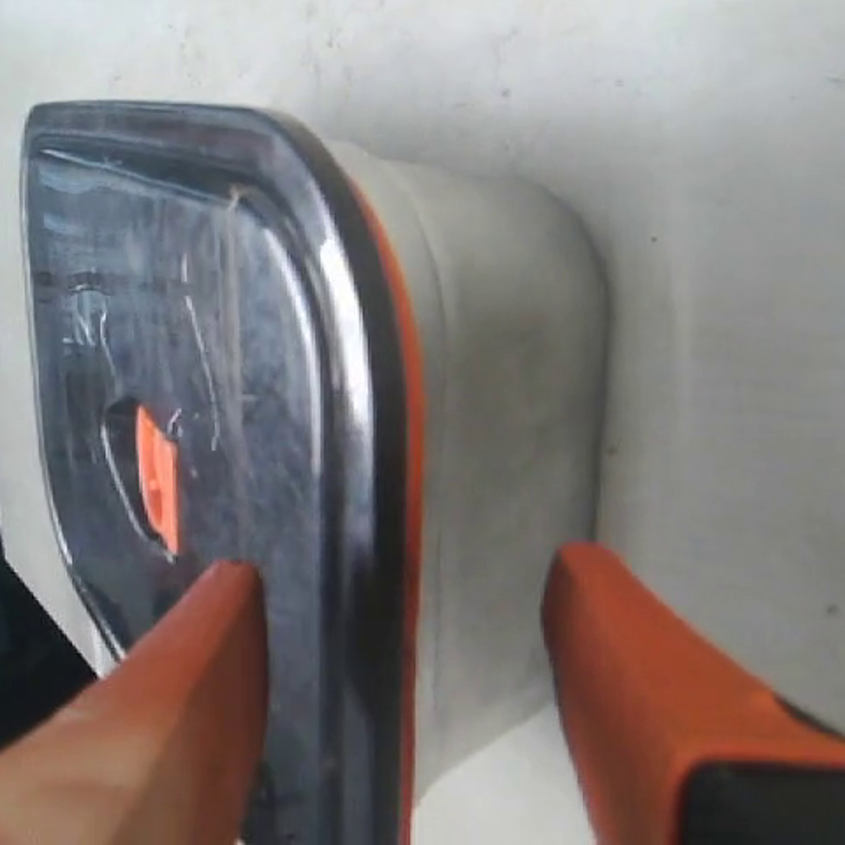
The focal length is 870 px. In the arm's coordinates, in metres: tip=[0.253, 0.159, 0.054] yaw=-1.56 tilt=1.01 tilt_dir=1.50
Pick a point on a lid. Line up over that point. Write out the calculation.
Lid: pixel (220, 365)
Spot straight below the gripper: (766, 510)
Error right in the image ≈ -0.063 m
Error up in the image ≈ 0.024 m
Image right, in the arm's axes = (cos(yaw), sin(yaw)) = (cos(-1.56), sin(-1.56)) = (0.011, -1.000)
Image up, in the arm's axes = (-sin(yaw), cos(yaw)) = (1.000, 0.011)
Move = error right × image right + error up × image up = -0.063 × (0.011, -1.000) + 0.024 × (1.000, 0.011) = (0.023, 0.063) m
Target = tip + move = (0.253, 0.159) + (0.023, 0.063) = (0.276, 0.222) m
Distance to move = √(0.023² + 0.063²) = 0.067 m
Already lined up (within 0.02 m)? 0.067 ≥ 0.02, so no
